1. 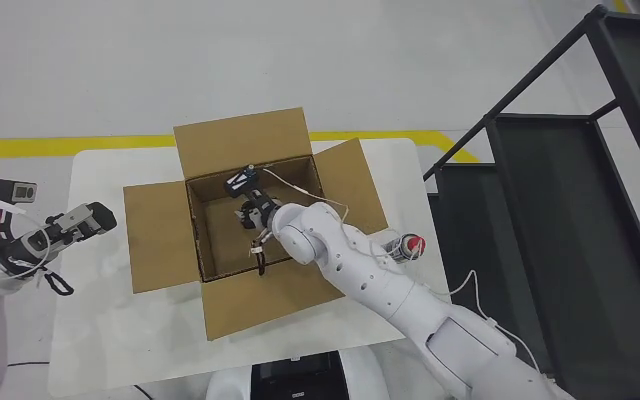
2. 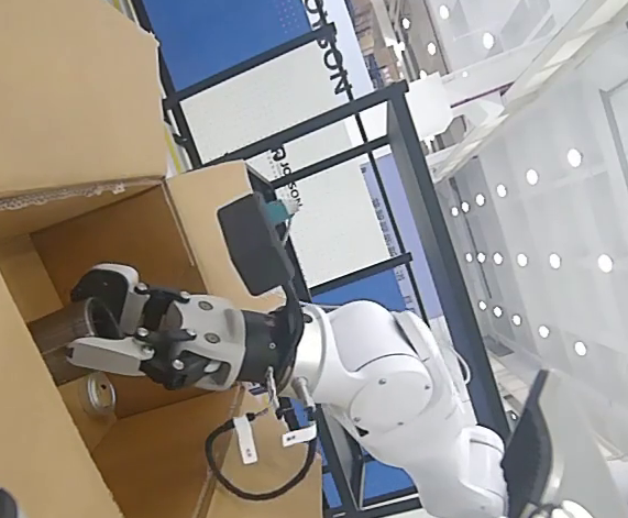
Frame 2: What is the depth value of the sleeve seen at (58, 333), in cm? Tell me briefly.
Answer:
Around 34.2 cm.
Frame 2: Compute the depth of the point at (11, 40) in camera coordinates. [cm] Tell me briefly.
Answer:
Approximately 25.7 cm.
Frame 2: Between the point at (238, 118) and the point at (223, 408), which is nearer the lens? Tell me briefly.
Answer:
Going with the point at (223, 408).
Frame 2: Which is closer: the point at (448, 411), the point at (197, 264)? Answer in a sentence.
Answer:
The point at (448, 411) is nearer the lens.
